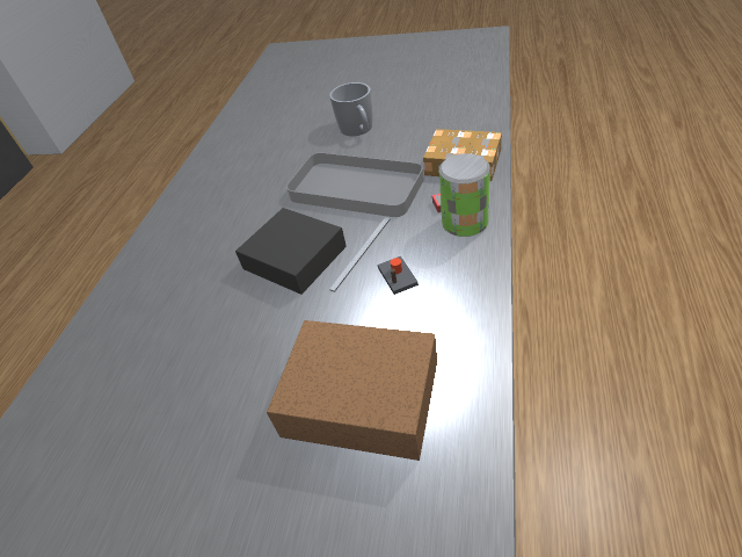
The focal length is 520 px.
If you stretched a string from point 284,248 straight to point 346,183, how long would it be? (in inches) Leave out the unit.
9

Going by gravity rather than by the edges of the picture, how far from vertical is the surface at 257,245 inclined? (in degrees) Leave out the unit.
90

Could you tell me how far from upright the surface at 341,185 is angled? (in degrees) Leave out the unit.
90

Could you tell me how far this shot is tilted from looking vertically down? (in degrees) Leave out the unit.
45

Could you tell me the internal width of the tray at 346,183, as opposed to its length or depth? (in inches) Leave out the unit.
5

